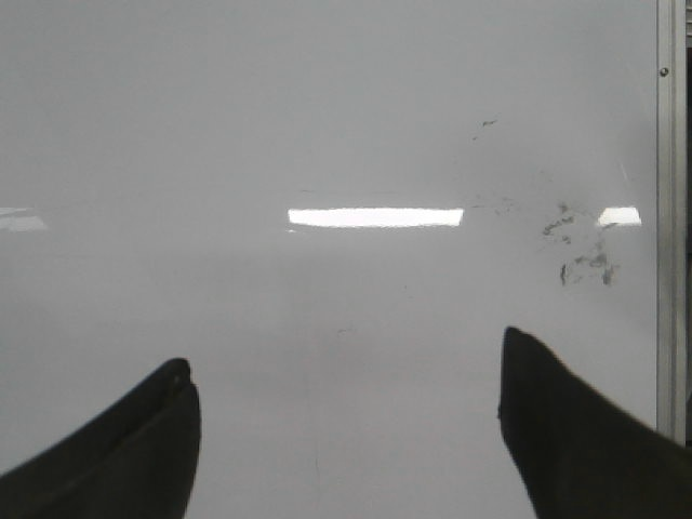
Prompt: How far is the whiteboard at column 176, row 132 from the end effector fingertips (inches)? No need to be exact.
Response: about 12 inches

